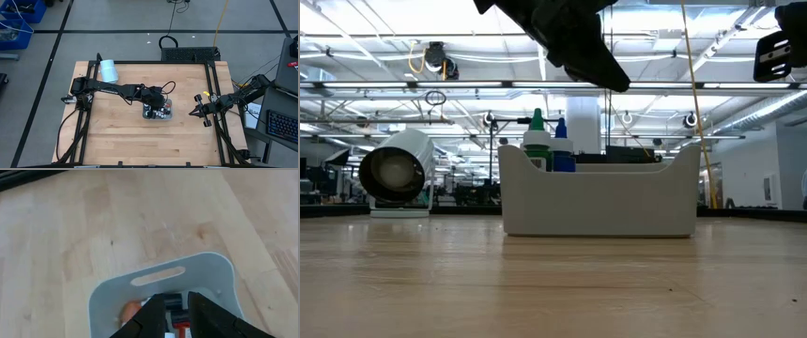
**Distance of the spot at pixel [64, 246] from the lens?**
Close to 33.3cm.

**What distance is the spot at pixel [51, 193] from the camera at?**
39.5cm or so.

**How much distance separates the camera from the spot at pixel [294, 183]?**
Its depth is about 31.2cm.

